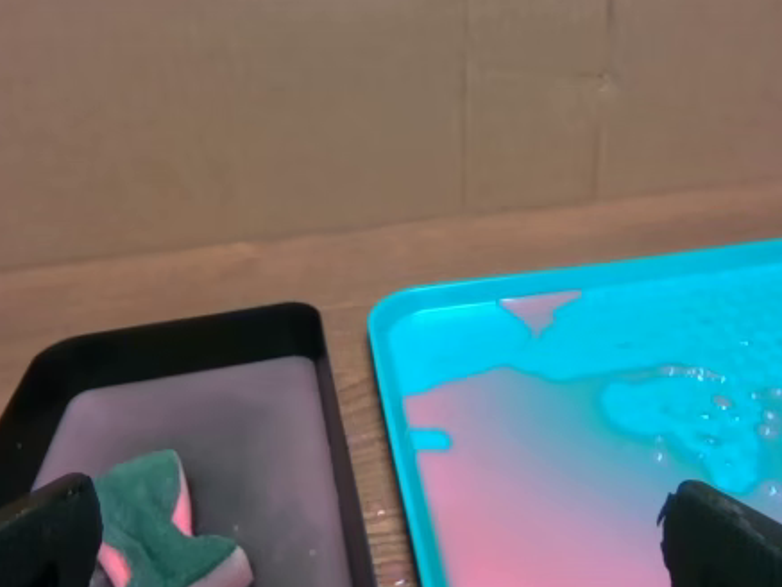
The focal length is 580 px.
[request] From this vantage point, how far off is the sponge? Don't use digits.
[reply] twenty-four centimetres
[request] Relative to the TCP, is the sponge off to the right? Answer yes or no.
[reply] no
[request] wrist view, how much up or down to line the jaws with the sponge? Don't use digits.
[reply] down thirteen centimetres
